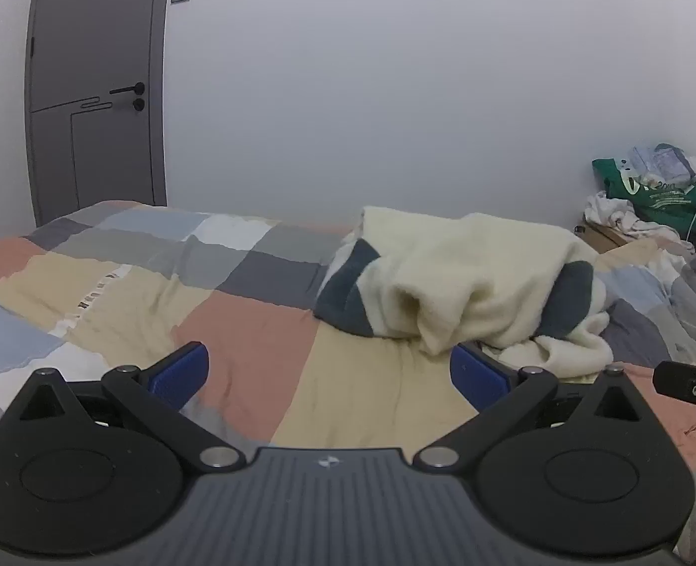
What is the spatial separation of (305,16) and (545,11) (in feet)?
2.671

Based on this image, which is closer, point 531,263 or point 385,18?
point 531,263

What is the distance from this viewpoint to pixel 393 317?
36.2 cm

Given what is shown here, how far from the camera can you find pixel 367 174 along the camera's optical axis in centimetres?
119.7

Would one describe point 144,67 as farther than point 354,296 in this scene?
Yes

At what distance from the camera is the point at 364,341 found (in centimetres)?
38.0

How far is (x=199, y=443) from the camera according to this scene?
0.064 m

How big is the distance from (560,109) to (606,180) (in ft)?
1.006

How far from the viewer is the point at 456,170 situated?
1.160 m

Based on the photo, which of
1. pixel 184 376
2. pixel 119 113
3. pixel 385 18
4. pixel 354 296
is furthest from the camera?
pixel 119 113

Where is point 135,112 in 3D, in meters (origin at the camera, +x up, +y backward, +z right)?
(0.641, -1.139, -0.804)

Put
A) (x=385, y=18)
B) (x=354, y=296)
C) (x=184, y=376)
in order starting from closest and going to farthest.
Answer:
(x=184, y=376) < (x=354, y=296) < (x=385, y=18)

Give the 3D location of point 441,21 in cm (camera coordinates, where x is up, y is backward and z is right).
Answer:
(81.7, -93.6, 31.0)

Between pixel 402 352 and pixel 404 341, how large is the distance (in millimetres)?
15

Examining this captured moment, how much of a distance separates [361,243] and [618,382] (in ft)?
1.230

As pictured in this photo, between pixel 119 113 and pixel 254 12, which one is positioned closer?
pixel 254 12

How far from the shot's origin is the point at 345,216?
1.270m

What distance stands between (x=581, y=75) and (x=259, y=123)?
1.148 m

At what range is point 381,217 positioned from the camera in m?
0.482

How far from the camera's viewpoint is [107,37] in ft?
3.220

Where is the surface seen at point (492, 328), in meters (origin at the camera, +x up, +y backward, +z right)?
(-0.049, -0.376, 0.155)

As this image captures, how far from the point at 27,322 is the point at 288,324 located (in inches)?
16.64

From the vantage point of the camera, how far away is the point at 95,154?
3.979ft
